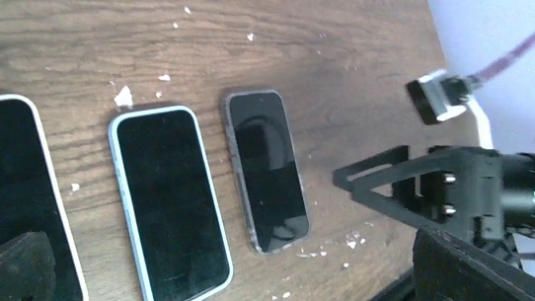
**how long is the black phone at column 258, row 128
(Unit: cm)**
~15.3 cm

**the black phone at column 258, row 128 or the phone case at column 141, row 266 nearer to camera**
the phone case

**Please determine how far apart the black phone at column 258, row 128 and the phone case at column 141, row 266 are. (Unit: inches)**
~6.4 in

